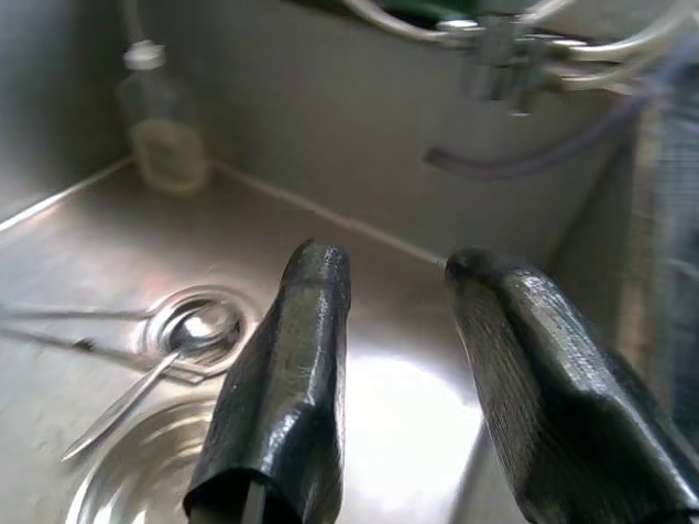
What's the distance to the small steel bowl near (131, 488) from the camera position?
12.5 inches.
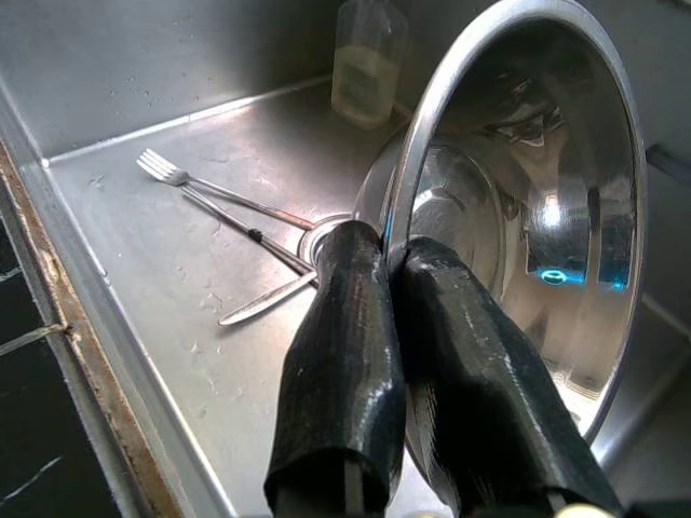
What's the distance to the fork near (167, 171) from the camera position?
18.2 inches.
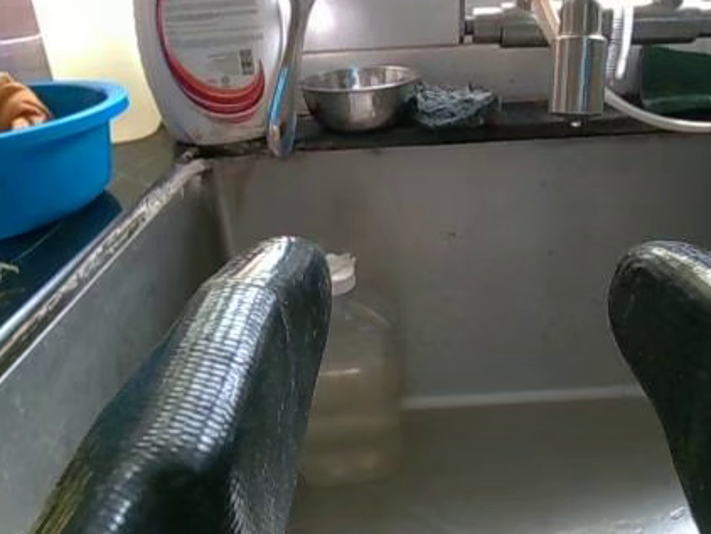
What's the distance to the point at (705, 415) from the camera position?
2.8 inches.
